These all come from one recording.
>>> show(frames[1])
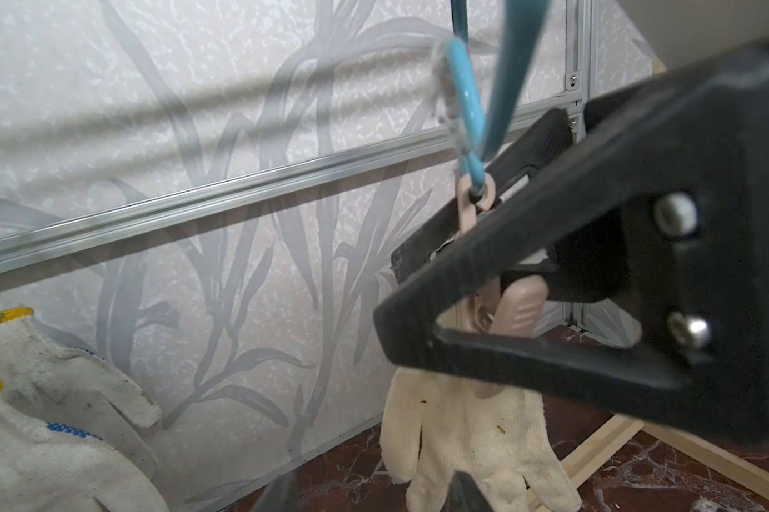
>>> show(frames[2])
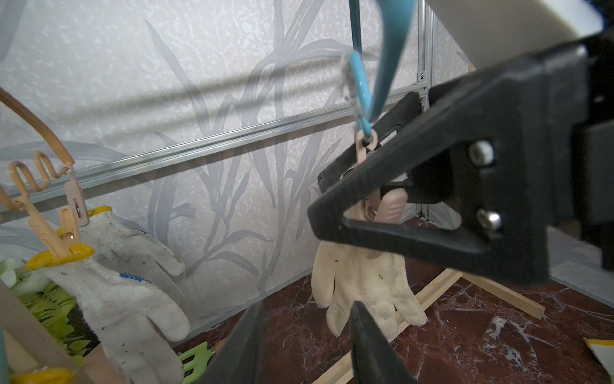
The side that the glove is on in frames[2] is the left.
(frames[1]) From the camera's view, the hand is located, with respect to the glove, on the right.
